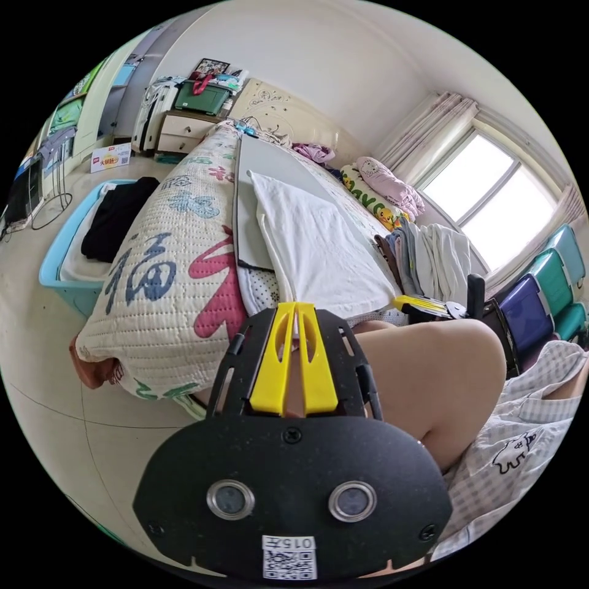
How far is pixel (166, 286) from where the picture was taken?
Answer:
13.7 centimeters or so.
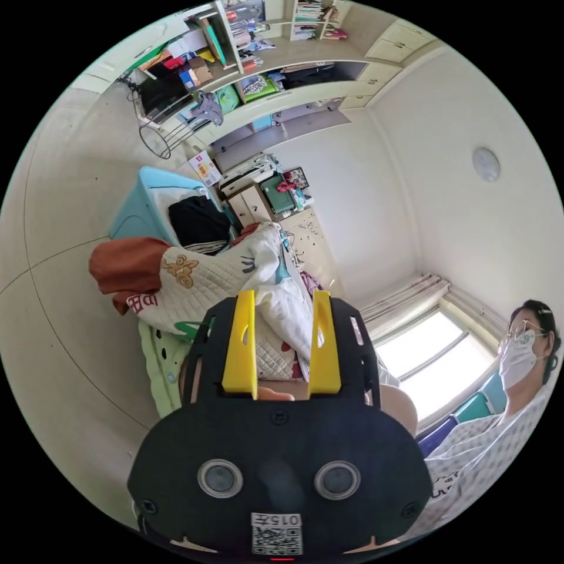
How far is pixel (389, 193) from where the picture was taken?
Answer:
225.1 centimeters or so.
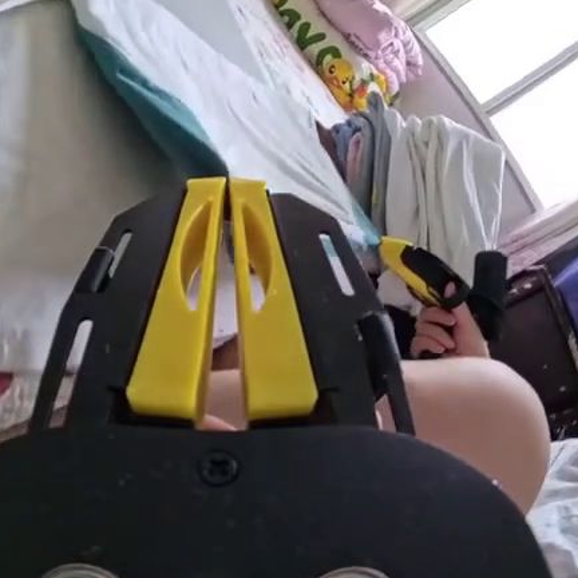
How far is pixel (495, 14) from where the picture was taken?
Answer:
172.5 centimeters or so.
